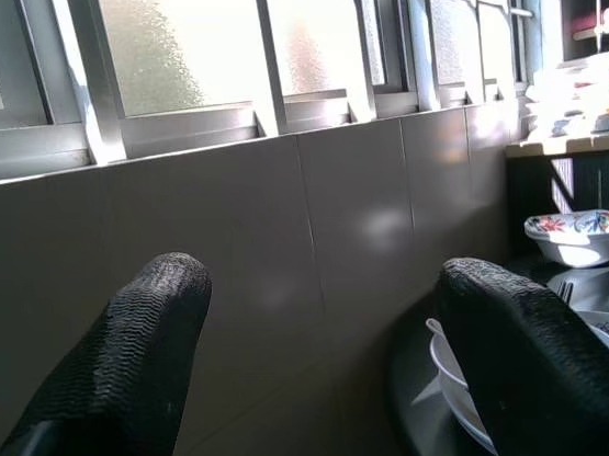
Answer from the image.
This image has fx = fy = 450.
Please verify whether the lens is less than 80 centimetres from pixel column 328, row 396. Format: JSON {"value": true}
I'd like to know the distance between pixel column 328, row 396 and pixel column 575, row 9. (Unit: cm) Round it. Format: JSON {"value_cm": 116}
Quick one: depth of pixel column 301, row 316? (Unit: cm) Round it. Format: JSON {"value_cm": 44}
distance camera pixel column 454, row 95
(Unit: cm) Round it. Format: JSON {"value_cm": 85}
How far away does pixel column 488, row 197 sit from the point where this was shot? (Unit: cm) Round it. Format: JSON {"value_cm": 78}
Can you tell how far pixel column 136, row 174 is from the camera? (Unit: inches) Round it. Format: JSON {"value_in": 12}
